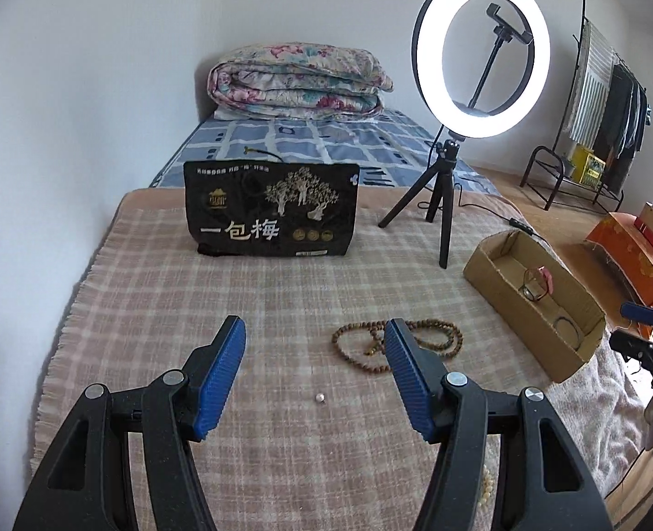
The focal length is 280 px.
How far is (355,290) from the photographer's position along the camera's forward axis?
38.9 centimetres

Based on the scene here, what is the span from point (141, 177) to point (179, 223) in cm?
23.3

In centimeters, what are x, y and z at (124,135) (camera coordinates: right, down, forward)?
(-40.8, -25.9, 42.2)

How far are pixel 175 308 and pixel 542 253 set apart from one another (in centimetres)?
61.0

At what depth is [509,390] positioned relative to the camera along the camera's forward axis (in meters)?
0.28

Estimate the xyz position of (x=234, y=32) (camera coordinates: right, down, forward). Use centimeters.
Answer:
(-46.3, -120.2, 104.5)

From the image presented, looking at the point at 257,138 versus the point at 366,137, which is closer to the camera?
the point at 257,138

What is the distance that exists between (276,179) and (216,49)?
4.005 ft

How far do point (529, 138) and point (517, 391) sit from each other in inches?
89.83

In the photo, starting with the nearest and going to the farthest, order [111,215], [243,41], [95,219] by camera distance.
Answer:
[95,219]
[111,215]
[243,41]

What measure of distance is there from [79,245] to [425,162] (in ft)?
3.01

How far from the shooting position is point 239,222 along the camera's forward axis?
1.224ft

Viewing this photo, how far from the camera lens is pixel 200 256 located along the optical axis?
0.40 meters

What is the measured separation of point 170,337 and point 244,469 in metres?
0.17

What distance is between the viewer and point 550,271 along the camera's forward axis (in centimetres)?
41.0

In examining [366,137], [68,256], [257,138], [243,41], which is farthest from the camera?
[243,41]

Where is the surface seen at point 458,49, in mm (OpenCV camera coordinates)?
(835, -1296, 1226)

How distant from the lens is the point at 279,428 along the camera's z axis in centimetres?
24.2

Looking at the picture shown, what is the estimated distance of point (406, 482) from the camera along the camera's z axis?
0.688ft

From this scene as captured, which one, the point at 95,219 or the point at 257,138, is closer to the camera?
the point at 95,219

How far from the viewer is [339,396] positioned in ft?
0.91

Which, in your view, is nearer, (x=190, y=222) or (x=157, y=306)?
(x=157, y=306)

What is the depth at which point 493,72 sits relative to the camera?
131.7 cm
